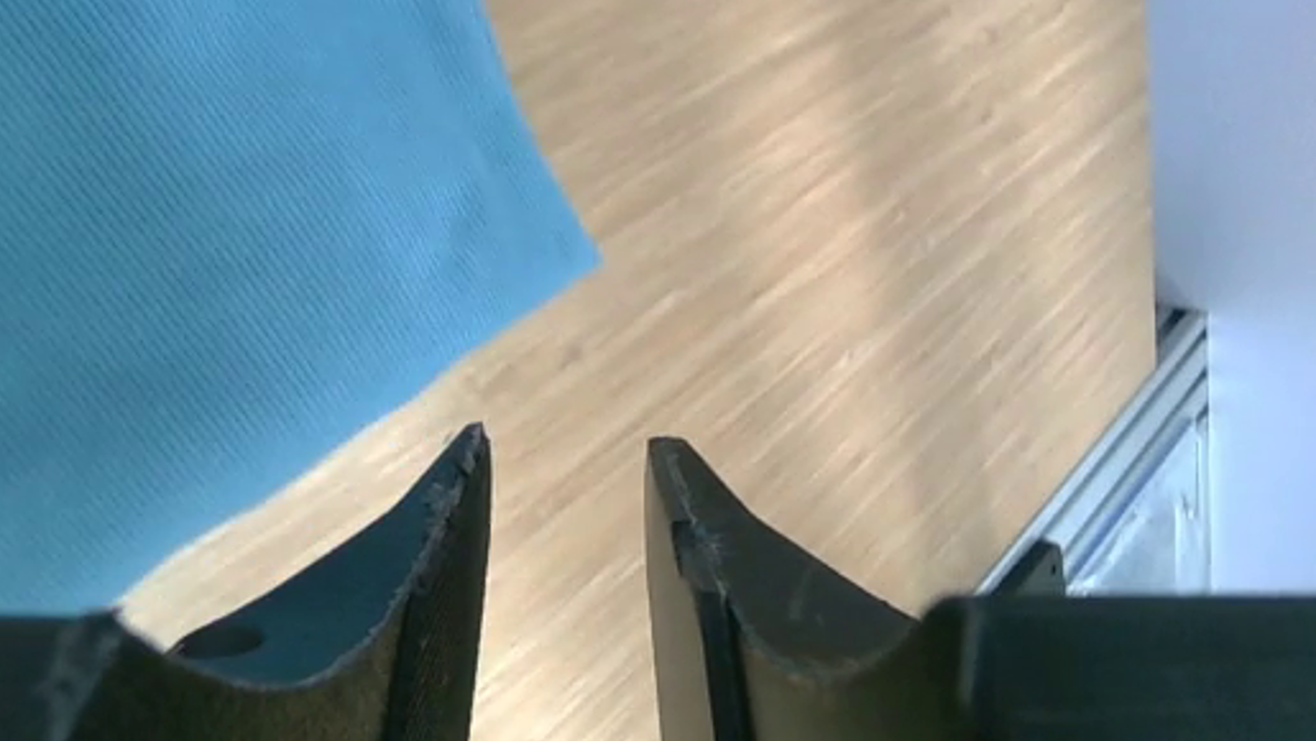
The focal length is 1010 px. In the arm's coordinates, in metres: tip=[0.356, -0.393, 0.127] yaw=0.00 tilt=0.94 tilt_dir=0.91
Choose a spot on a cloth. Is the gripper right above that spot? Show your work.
Cloth: at (164, 177)
Spot straight below the gripper: (343, 365)
Error right in the picture ≈ -0.032 m
Error up in the picture ≈ 0.039 m
Picture right, in the arm's axes = (cos(yaw), sin(yaw)) = (cos(0.00), sin(0.00)) = (1.000, 0.000)
Picture up, in the arm's axes = (-sin(yaw), cos(yaw)) = (0.000, 1.000)
Move = error right × picture right + error up × picture up = -0.032 × (1.000, 0.000) + 0.039 × (0.000, 1.000) = (-0.032, 0.039) m
Goal = tip + move = (0.356, -0.393) + (-0.032, 0.039) = (0.324, -0.354) m
Length of the move = √((-0.032)² + 0.039²) = 0.050 m
Lined up (within 0.02 m)? 0.050 ≥ 0.02, so no
